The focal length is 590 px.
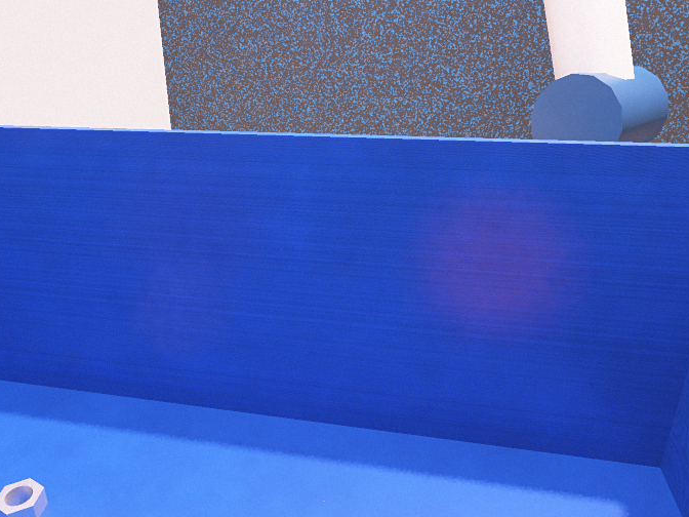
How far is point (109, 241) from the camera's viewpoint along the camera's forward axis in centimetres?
41.5

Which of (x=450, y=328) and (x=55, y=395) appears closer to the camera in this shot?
(x=450, y=328)

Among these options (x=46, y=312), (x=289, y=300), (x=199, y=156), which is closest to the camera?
(x=199, y=156)

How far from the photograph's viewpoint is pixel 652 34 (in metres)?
0.636

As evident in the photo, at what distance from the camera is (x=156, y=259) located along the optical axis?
41.5 cm

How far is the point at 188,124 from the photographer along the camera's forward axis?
834 millimetres

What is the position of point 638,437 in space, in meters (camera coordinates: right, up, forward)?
(0.194, -0.119, 0.410)

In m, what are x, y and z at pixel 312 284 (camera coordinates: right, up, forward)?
(-0.022, -0.018, 0.403)

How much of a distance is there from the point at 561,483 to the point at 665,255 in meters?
0.161

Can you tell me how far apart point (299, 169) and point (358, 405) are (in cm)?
18.0

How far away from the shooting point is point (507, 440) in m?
0.428

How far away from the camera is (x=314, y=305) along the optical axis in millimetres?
409

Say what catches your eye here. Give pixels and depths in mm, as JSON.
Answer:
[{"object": "nut", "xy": [19, 496], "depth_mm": 366}]

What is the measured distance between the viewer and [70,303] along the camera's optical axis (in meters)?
0.443

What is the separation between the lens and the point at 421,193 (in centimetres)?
36.6

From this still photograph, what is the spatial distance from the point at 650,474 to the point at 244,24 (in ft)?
2.139

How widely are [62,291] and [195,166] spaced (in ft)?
0.516

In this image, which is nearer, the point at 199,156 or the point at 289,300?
the point at 199,156
